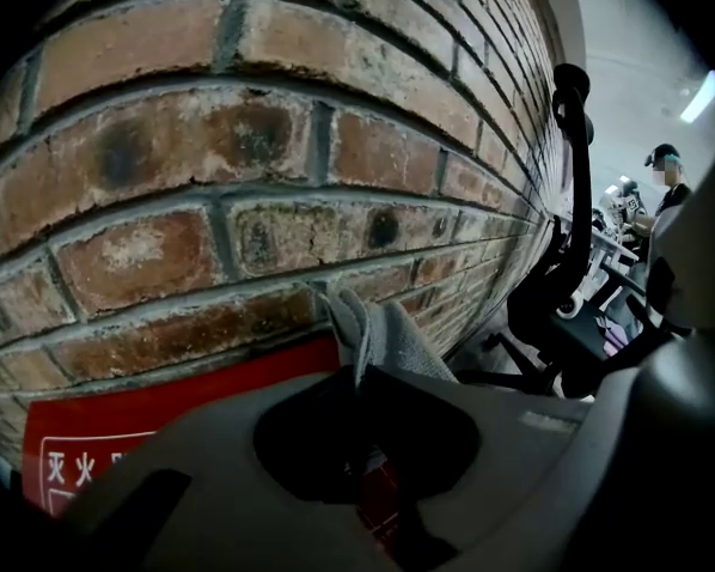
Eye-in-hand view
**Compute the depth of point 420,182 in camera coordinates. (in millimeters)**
143 mm

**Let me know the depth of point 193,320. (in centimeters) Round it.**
9 cm

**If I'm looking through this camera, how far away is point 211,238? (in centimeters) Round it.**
8 cm

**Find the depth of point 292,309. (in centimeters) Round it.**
14 cm

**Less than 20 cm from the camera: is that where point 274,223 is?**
Yes

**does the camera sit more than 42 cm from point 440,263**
No

